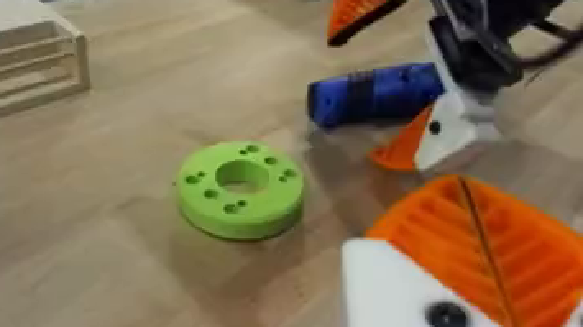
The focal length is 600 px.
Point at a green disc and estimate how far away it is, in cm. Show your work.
Location: (242, 186)
Edge pixels: (178, 190), (302, 190)
Apparent size = 302 - 178 = 124 px
True size ≈ 8.4 cm
Distance from the camera = focal length · true size / apparent size = 600 · 8.4 / 124 = 40.6 cm
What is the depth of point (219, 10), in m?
0.675
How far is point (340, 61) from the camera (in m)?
0.619
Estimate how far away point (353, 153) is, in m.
0.492
